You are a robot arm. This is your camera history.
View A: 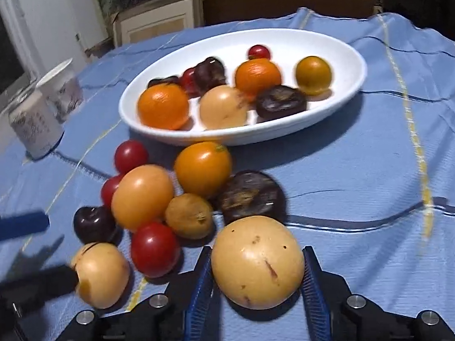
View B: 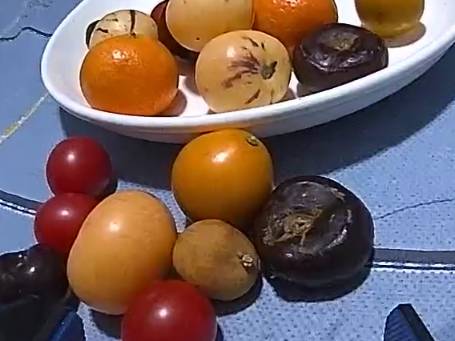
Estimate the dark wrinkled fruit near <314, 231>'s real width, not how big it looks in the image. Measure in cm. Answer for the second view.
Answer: 4 cm
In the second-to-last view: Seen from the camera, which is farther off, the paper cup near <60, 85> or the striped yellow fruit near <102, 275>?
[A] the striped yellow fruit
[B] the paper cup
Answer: [B]
